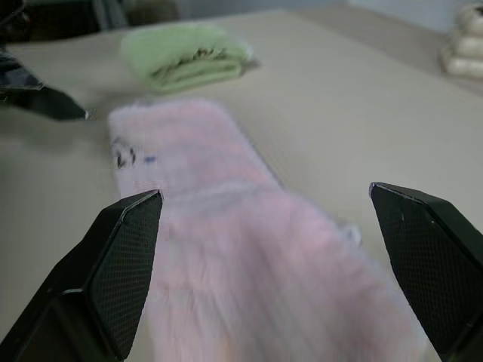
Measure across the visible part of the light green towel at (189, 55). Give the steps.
Actual span ≈ 16.1 cm
Edges: (131, 64), (248, 47)
Apparent span = sqrt((248 - 131)^2 + (64 - 47)^2) = 118 px
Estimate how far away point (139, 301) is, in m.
0.077
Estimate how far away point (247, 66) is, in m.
0.447
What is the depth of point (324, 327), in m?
0.168
